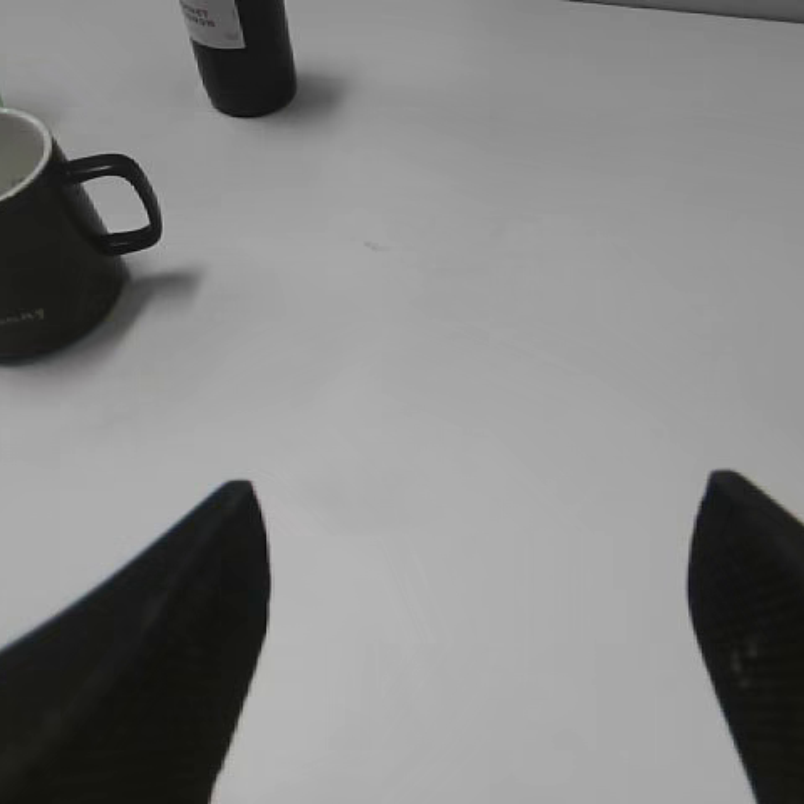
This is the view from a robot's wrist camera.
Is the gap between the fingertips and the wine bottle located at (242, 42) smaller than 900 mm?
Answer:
Yes
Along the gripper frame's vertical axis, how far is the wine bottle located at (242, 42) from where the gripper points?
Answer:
48 mm up
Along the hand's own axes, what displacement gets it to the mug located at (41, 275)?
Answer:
192 mm left; 40 mm down; 259 mm forward
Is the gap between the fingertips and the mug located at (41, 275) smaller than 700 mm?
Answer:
Yes
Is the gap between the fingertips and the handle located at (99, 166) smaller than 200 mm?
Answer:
No
